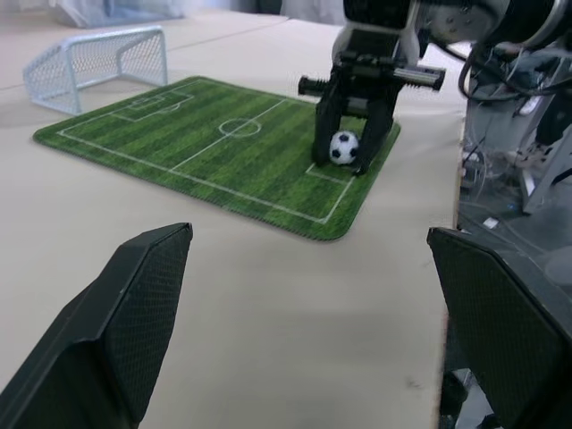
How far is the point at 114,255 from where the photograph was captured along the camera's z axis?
0.073 metres

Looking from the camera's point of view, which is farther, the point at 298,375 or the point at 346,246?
the point at 346,246

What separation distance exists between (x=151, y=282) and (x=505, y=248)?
7.5 cm

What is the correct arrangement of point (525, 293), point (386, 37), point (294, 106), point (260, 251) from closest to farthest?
point (525, 293) < point (260, 251) < point (386, 37) < point (294, 106)

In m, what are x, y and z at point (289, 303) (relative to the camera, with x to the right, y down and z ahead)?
(0.001, 0.036, 0.144)

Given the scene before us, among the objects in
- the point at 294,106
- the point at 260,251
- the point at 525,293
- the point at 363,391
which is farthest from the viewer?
the point at 294,106

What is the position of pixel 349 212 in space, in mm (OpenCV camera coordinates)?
(36, -2, 202)

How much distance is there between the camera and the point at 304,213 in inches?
7.75

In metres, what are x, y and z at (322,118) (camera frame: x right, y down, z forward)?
(0.025, -0.067, 0.241)

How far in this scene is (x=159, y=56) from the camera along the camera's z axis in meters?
0.343

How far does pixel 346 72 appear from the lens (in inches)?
9.45

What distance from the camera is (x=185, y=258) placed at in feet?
0.311

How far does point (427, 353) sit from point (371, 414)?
1.37 inches

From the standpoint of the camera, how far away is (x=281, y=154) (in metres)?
0.250

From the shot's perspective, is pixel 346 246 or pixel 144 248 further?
pixel 346 246

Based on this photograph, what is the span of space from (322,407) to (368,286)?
0.060 metres

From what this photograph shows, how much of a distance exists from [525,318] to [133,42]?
0.348 metres

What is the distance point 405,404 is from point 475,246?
6.5cm

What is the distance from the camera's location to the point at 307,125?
294 mm

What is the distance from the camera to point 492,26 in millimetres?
254

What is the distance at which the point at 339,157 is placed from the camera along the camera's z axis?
0.783ft

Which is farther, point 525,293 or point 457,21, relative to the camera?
point 457,21

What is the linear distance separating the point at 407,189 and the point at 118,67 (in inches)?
12.03
